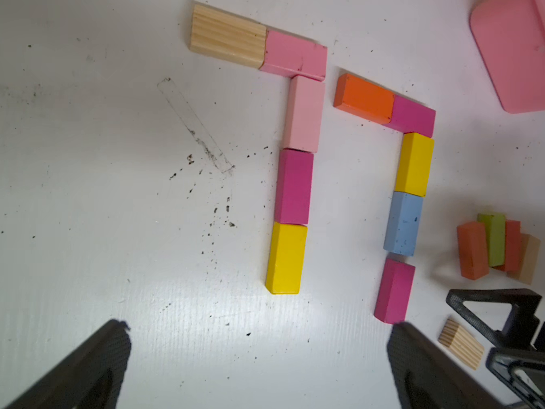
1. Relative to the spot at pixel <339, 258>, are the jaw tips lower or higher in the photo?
Lower
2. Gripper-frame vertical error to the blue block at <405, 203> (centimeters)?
5.9 centimeters down
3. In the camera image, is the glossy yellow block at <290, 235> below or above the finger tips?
Above
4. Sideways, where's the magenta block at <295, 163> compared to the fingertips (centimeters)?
3.1 centimeters right
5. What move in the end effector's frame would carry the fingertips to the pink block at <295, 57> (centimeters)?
3.1 centimeters right, 7.2 centimeters up, 19.3 centimeters forward
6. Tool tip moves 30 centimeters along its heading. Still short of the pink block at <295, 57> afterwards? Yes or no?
No
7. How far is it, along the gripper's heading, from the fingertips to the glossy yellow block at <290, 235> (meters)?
Approximately 0.130 meters
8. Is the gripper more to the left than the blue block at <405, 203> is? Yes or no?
Yes
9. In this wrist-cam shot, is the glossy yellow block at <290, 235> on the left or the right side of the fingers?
Right
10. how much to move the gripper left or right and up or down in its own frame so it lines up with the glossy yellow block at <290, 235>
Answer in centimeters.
2.6 centimeters right, 5.9 centimeters down
